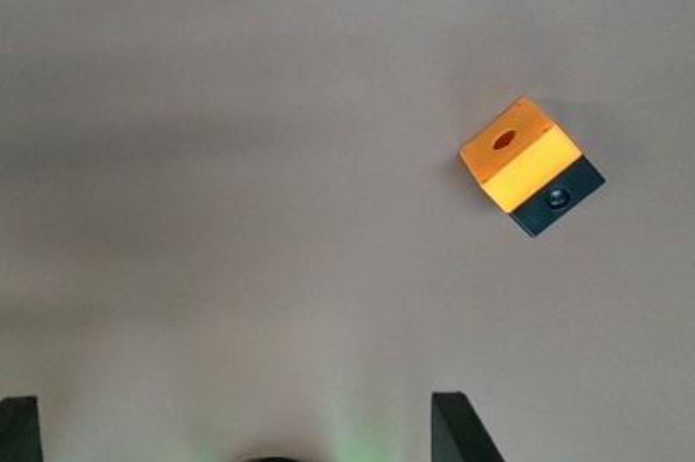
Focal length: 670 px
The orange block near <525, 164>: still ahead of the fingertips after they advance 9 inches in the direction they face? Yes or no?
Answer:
Yes.
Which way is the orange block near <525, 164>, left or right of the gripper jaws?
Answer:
It's right for the orange block near <525, 164>.
